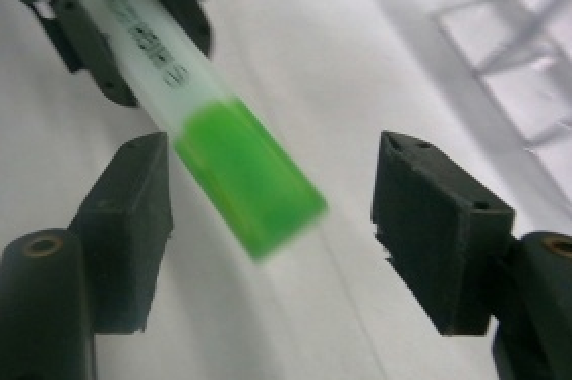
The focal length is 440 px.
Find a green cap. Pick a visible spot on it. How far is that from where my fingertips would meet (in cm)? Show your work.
Where the fingertips would meet: at (268, 167), depth ≈ 11.2 cm
Green cap: at (251, 177), depth ≈ 11.6 cm
Forward = object depth − fingertip depth = 11.6 − 11.2 = 0.4 cm
Right of the fingertips ≈ -0.4 cm
Down from the fingertips ≈ 0.3 cm
Distance = √(forward² + right² + down²) = √(0.4² + (-0.4)² + 0.3²) = 0.6 cm
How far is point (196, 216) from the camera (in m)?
0.17
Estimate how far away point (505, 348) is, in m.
0.07
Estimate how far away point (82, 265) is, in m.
0.06
